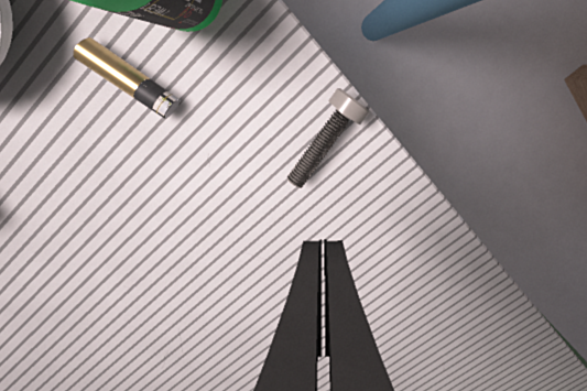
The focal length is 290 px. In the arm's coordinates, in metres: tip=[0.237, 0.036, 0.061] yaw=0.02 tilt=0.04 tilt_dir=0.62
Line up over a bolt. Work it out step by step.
Bolt: at (327, 136)
Where the gripper would land: (316, 154)
Gap right in the picture ≈ 0.008 m
Gap up in the picture ≈ 0.015 m
Picture right, in the arm's axes = (cos(yaw), sin(yaw)) = (cos(0.02), sin(0.02)) = (1.000, 0.020)
Picture up, in the arm's axes = (-sin(yaw), cos(yaw)) = (-0.020, 1.000)
Move = gap right · picture right + gap up · picture up = 0.008 · (1.000, 0.020) + 0.015 · (-0.020, 1.000) = (0.008, 0.015) m
Target = tip + move = (0.237, 0.036) + (0.008, 0.015) = (0.245, 0.051) m
Distance to move = √(0.008² + 0.015²) = 0.017 m
Lined up before moving (within 0.02 m)? 0.017 < 0.02, so yes
